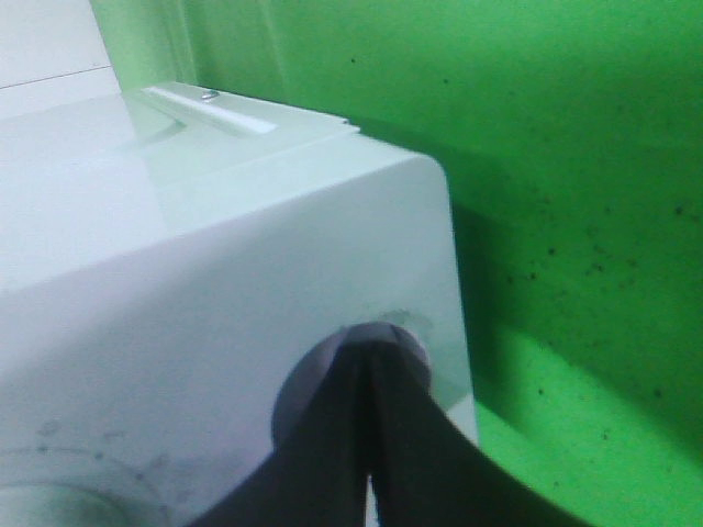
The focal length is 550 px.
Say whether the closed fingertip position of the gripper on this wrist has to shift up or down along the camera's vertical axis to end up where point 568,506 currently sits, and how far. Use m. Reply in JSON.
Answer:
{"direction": "down", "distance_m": 0.031}

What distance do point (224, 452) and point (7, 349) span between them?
1.53 inches

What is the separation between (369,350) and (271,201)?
35mm

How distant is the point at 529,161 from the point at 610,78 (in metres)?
0.024

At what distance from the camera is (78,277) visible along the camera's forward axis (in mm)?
79

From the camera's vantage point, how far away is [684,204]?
82 millimetres

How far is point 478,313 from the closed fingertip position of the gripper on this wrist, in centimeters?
3.9

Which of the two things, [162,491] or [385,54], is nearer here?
[162,491]

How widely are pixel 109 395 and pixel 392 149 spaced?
67 millimetres

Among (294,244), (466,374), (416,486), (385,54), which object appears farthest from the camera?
(385,54)

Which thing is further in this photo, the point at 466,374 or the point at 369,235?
the point at 466,374

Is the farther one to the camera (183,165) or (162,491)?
(183,165)

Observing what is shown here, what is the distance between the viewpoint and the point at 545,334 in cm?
11.9

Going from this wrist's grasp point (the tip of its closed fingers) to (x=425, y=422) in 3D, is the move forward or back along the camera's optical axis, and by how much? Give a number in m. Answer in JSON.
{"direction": "back", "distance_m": 0.033}

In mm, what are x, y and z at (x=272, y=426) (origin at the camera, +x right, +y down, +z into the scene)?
(-14, 33, 100)

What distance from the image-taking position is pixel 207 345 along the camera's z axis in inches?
3.54

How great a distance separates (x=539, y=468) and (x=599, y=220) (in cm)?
7.1

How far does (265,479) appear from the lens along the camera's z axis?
6.8 centimetres

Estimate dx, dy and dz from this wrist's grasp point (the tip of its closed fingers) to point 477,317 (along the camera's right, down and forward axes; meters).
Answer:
(0.032, -0.012, 0.019)

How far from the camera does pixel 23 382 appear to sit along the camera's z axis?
0.260 ft

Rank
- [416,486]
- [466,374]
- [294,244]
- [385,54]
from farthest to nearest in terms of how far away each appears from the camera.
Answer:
[385,54]
[466,374]
[294,244]
[416,486]

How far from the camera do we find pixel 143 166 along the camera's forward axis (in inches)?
5.16

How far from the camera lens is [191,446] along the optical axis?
0.094 m

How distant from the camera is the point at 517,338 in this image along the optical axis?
5.03 inches

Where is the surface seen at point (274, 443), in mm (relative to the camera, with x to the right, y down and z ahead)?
(-14, 36, 101)

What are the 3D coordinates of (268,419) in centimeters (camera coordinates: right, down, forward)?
(-1.5, 3.2, 9.9)

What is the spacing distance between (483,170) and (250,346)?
62 millimetres
